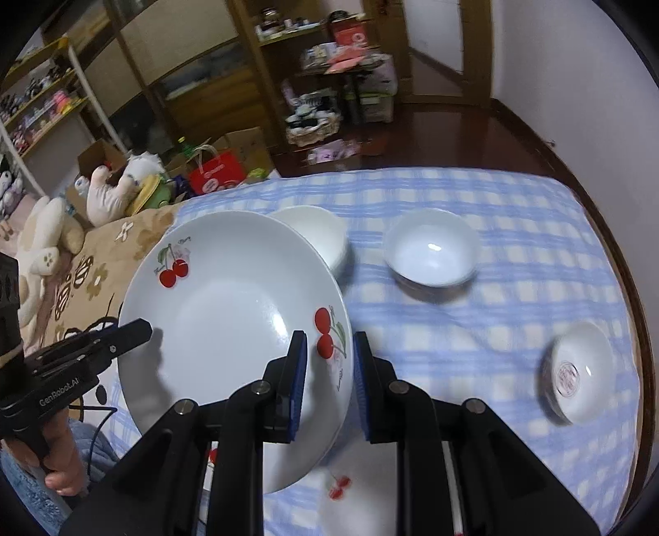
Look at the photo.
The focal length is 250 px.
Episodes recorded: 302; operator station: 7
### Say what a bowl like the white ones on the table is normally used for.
Holding and serving food

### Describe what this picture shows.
A black gripper reaches over a table with a checked cloth, where white bowls and cherry-decorated dishes are set out, with shelves and stuffed toys in the room behind.

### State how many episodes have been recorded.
302 episodes have been recorded.

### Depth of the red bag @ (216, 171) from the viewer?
about 957 millimetres

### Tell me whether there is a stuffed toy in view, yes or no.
Yes, there are stuffed toys on the left side of the room.

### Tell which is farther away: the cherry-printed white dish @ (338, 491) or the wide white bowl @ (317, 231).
the wide white bowl

